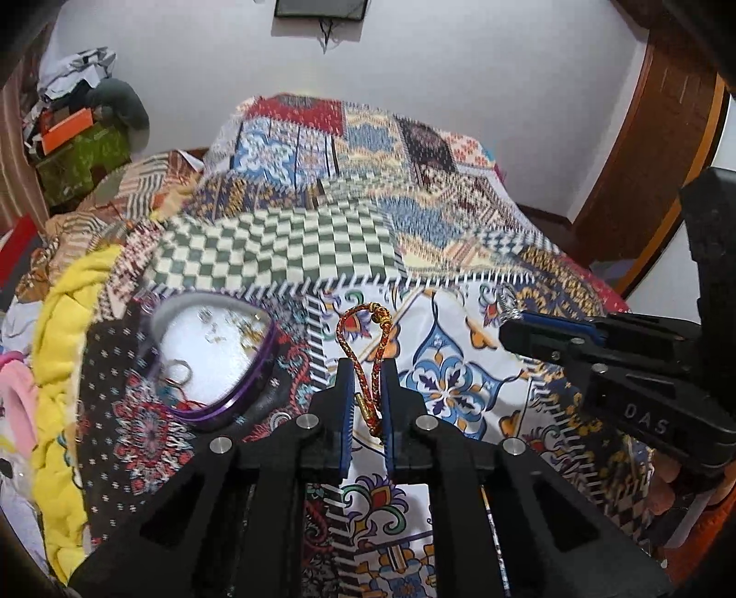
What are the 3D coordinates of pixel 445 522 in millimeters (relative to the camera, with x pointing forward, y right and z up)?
(45, 17, -49)

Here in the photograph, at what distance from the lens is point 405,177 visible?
56.1cm

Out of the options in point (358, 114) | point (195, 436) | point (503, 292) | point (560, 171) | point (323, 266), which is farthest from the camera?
point (560, 171)

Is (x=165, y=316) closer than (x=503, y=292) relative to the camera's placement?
Yes

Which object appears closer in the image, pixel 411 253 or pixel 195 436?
pixel 195 436

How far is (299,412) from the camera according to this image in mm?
176

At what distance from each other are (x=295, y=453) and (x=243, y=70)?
4.976 feet

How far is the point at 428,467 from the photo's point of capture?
65 mm

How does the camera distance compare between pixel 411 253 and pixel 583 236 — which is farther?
pixel 583 236

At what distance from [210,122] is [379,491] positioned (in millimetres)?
1612

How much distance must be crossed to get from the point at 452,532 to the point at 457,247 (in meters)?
0.31

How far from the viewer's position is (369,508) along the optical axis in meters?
0.14

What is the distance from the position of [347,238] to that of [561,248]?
1.98 meters

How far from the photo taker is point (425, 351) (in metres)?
0.22

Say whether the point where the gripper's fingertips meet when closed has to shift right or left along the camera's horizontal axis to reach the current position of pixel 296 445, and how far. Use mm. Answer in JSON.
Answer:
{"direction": "left", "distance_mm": 20}

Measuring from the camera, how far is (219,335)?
0.603ft

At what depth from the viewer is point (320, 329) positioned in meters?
0.23

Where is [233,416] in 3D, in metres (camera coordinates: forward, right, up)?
(0.161, -0.090, -0.080)

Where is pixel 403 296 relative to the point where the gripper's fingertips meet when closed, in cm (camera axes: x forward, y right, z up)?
(10.6, 2.9, 3.5)

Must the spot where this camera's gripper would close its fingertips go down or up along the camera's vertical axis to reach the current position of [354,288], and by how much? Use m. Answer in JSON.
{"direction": "up", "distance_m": 0.041}

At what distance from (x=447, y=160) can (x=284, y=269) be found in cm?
58.5

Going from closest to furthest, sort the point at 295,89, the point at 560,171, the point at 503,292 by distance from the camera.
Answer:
the point at 503,292 < the point at 295,89 < the point at 560,171

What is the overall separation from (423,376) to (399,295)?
70 mm

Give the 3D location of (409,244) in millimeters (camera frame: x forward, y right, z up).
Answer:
(296, 43, 56)

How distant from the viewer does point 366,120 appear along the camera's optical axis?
24.79 inches

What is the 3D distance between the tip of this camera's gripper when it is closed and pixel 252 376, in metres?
0.08

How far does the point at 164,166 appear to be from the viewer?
659mm
